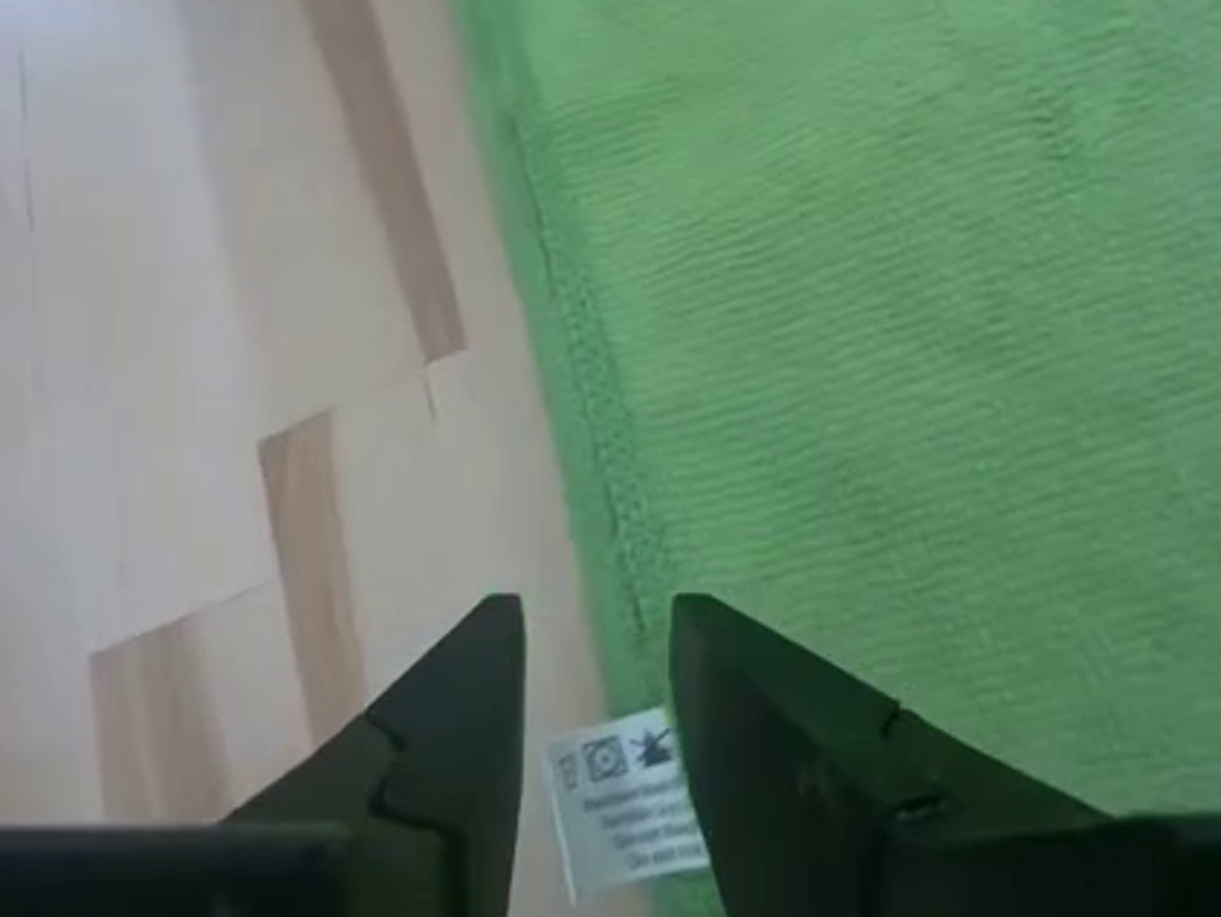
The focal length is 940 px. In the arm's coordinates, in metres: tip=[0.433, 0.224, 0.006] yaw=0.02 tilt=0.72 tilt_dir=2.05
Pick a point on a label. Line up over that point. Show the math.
Label: at (611, 779)
Going straight down, the gripper lands at: (651, 642)
Offset right in the image ≈ -0.006 m
Offset up in the image ≈ -0.019 m
Image right, in the arm's axes = (cos(yaw), sin(yaw)) = (cos(0.02), sin(0.02)) = (1.000, 0.020)
Image up, in the arm's axes = (-sin(yaw), cos(yaw)) = (-0.020, 1.000)
Move = offset right × image right + offset up × image up = -0.006 × (1.000, 0.020) + (-0.019) × (-0.020, 1.000) = (-0.006, -0.019) m
New position = tip + move = (0.433, 0.224) + (-0.006, -0.019) = (0.427, 0.205) m
Distance to move = √((-0.006)² + (-0.019)²) = 0.01992 m
Lined up to begin with (within 0.02 m)? 0.01992 < 0.02, so yes
